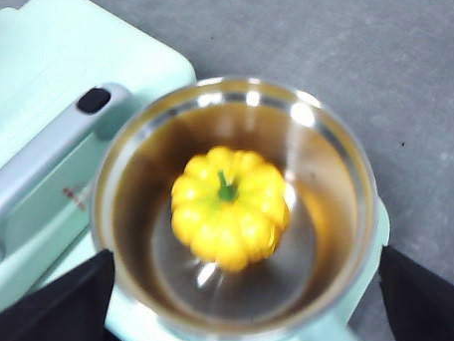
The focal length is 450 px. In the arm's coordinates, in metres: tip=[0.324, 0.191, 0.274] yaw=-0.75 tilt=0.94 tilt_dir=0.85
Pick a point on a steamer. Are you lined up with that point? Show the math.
Steamer: at (320, 241)
Where the gripper would land if lowered straight down: (252, 337)
Gap right in the image ≈ 0.043 m
Gap up in the image ≈ 0.069 m
Image right, in the arm's axes = (cos(yaw), sin(yaw)) = (cos(-0.75), sin(-0.75)) = (0.732, -0.682)
Image up, in the arm's axes = (-sin(yaw), cos(yaw)) = (0.682, 0.732)
Move = gap right × image right + gap up × image up = 0.043 × (0.732, -0.682) + 0.069 × (0.682, 0.732) = (0.079, 0.021) m
New position = tip + move = (0.324, 0.191) + (0.079, 0.021) = (0.403, 0.212) m
Length of the move = √(0.079² + 0.021²) = 0.082 m
Lined up (within 0.02 m)? 0.082 ≥ 0.02, so no
